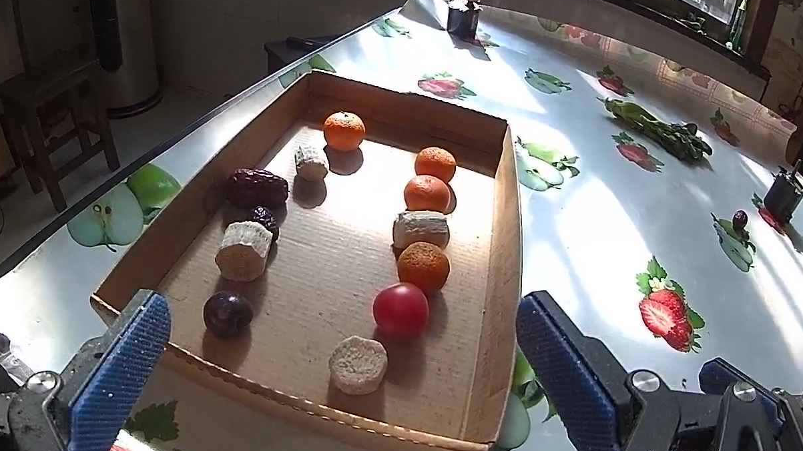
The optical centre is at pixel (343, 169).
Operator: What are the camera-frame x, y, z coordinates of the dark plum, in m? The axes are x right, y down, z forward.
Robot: (-0.059, 0.073, 0.198)
